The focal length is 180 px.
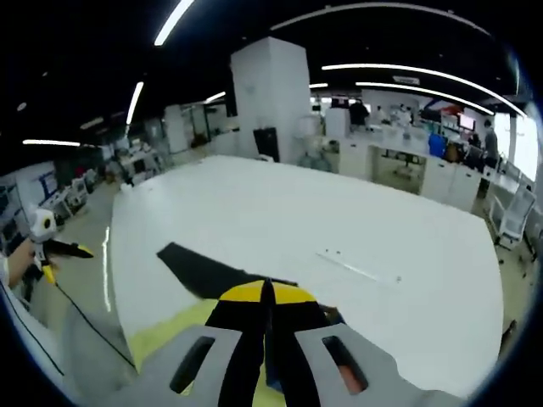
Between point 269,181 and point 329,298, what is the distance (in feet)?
2.459

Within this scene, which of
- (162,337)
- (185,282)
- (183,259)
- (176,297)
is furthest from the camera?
(183,259)

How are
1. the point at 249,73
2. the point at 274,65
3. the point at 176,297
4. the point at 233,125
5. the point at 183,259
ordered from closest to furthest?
the point at 176,297, the point at 183,259, the point at 274,65, the point at 249,73, the point at 233,125

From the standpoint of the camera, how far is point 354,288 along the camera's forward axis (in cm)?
36.2

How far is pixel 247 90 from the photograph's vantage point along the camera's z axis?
108.84 inches

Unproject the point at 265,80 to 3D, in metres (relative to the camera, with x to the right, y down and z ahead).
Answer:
(-0.050, -2.016, 2.453)

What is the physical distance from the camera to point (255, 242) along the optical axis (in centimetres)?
56.3

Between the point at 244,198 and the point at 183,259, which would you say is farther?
the point at 244,198

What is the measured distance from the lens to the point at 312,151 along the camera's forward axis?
305.6cm

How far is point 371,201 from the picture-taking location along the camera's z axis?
695mm

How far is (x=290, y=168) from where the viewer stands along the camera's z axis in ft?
3.881

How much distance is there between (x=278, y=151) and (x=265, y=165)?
169.4 cm

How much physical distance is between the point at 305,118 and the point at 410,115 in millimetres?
4348

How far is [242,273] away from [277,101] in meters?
2.746

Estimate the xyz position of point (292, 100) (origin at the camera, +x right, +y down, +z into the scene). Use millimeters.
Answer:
(412, -1775, 2705)

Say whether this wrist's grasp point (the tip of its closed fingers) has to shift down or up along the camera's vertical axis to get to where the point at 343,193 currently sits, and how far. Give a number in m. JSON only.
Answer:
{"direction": "up", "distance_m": 0.104}

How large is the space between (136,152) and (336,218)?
6.246 m

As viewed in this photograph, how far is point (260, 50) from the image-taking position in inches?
86.74

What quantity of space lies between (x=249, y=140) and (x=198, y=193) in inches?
99.36

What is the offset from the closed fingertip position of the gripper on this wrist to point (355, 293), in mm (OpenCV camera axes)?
(194, 155, 220)

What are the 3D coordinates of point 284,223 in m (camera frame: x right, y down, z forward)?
(0.059, 0.069, 0.639)

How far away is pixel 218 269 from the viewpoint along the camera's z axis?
469mm

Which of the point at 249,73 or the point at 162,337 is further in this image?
the point at 249,73

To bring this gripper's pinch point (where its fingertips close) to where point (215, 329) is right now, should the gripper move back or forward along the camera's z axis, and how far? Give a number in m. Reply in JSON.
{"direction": "back", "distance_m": 0.071}

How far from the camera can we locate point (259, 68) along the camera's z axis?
2399mm

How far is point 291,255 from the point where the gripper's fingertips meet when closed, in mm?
383

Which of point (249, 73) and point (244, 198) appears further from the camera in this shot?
point (249, 73)
